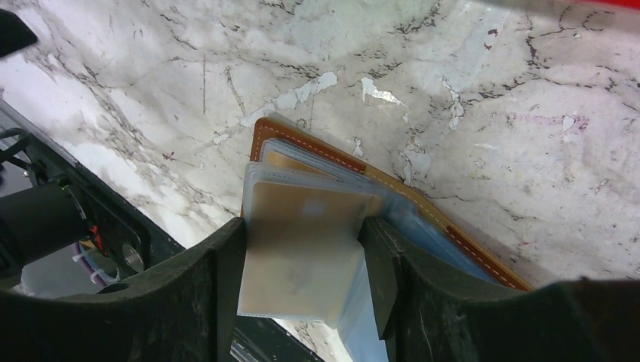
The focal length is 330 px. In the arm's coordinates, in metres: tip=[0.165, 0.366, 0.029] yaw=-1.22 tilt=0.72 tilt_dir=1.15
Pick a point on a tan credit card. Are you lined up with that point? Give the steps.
Tan credit card: pixel (305, 254)
Going straight down, the gripper lands at: (307, 223)
Offset right in the image: about 0.002 m
Offset up in the image: about -0.013 m
Image right, in the arm's axes = (cos(yaw), sin(yaw)) = (cos(-1.22), sin(-1.22)) = (0.344, -0.939)
Image up, in the arm's axes = (-sin(yaw), cos(yaw)) = (0.939, 0.344)
Move = offset right * image right + offset up * image up = 0.002 * (0.344, -0.939) + (-0.013) * (0.939, 0.344) = (-0.012, -0.006) m
Goal = tip + move = (0.165, 0.366) + (-0.012, -0.006) = (0.153, 0.360) m
Length of the move = sqrt((-0.012)^2 + (-0.006)^2) = 0.013 m
Lined up (within 0.02 m)? 0.013 < 0.02, so yes
